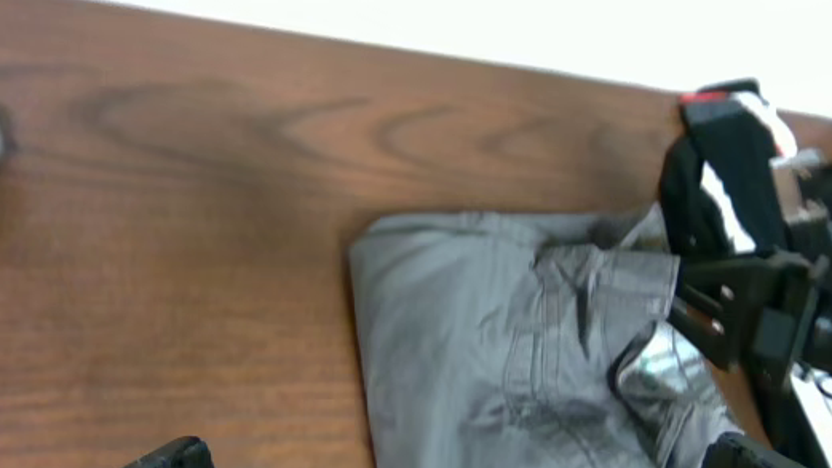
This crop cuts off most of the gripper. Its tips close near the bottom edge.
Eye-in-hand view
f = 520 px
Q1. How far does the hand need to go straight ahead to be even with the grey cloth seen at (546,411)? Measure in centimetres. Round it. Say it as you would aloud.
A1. Twenty centimetres

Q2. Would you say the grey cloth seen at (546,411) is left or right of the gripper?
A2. Right

